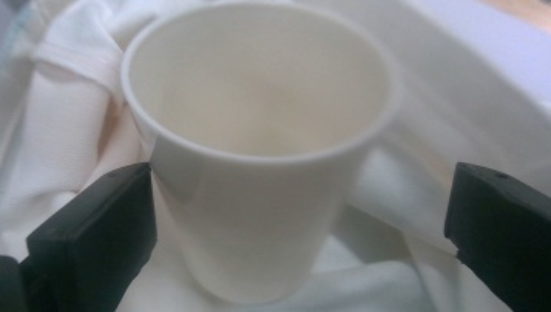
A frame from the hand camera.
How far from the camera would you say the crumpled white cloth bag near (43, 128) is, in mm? 119 mm.
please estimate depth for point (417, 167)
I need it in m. 0.145 m.
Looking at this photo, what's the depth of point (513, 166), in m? 0.107 m.
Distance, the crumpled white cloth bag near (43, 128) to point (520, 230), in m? 0.145 m.
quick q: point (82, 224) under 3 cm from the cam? Nope.
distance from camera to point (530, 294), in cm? 6.6 cm.
